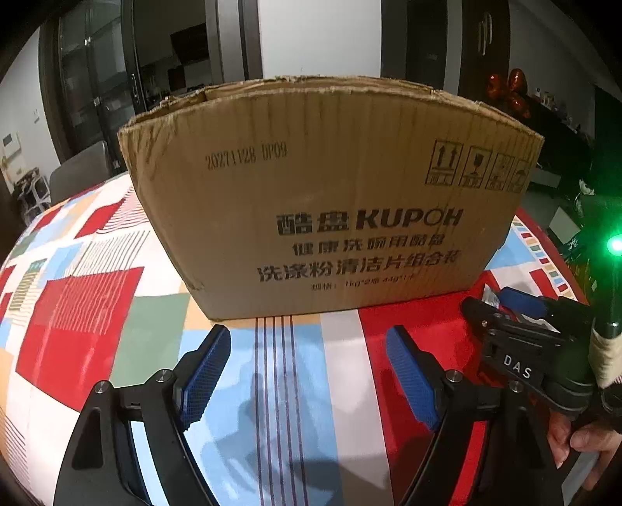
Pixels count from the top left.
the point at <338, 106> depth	0.072 m
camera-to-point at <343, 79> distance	0.169 m
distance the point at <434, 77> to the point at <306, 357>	2.977 m
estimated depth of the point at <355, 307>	0.177 m
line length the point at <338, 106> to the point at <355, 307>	0.140 m
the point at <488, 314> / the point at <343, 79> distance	0.227 m
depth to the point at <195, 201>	0.095 m
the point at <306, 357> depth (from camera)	0.158 m
